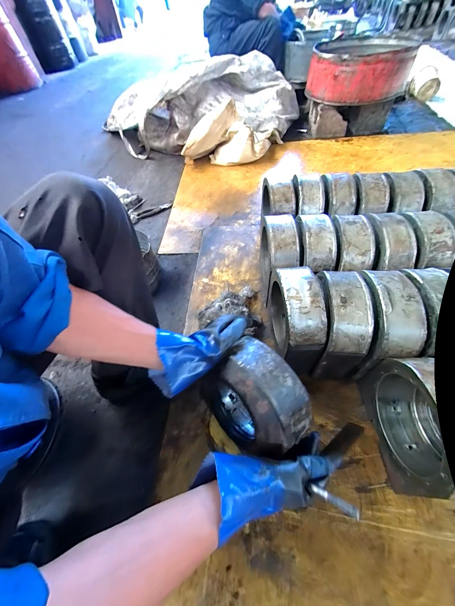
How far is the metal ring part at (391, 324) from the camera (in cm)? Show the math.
Opposite edges: (368, 271), (358, 378)
Real span: about 25.9 cm
Span in the image = sqrt((368 - 358)^2 + (378 - 271)^2) = 107 px
Focal length: about 230 px
Depth = focal length * real span / span in the image = 230 * 25.9 / 107 = 55.7 cm
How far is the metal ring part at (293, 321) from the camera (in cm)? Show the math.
Opposite edges: (288, 268), (306, 374)
Real span: about 27.3 cm
Span in the image = sqrt((306 - 288)^2 + (374 - 268)^2) = 108 px
Depth = focal length * real span / span in the image = 230 * 27.3 / 108 = 58.1 cm
